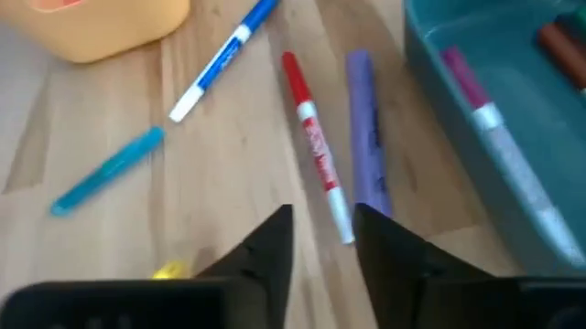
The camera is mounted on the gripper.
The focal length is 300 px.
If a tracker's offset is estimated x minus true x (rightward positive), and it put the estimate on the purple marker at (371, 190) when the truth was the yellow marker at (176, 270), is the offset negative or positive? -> positive
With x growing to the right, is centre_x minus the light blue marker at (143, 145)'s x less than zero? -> no
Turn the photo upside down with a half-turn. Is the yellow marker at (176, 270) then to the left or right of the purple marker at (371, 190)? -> right
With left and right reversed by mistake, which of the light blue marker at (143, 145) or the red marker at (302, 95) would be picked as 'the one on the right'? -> the light blue marker
